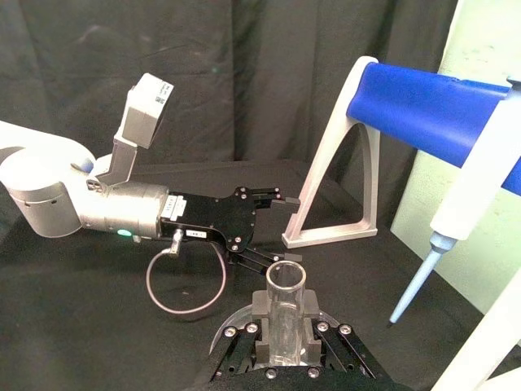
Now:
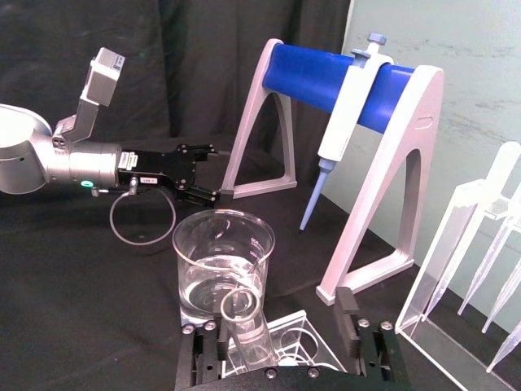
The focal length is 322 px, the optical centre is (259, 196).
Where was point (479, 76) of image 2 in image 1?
out of view
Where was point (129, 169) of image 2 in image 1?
[173, 220]
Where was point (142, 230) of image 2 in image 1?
[186, 284]
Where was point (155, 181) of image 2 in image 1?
[204, 235]
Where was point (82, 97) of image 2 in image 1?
[117, 137]
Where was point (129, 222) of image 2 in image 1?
[174, 270]
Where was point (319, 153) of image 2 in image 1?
[433, 226]
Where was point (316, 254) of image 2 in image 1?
[405, 345]
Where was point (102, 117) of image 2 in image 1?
[165, 137]
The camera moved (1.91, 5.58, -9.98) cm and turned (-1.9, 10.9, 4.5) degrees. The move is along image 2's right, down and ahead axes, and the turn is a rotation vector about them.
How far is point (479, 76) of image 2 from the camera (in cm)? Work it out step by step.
Match in image 1: out of view, so can't triangulate
Depth ≈ 62.1 cm
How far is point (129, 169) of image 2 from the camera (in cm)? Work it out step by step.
Match in image 1: (173, 220)
Lens distortion: small
Without the rotation = (173, 220) rotated by (1.9, -10.9, -4.5) degrees = (105, 220)
Shift in y = 220 - 169 = 51 px
Pixels from centre = 220 - 196 = 24 px
Depth = (focal length * move down - pixels from centre * move ahead) / shift = (322 * 5.58 - 24 * (-9.98)) / 51 = (1796.76 - (-239.52)) / 51 = 2036.28 / 51 = 39.9 cm
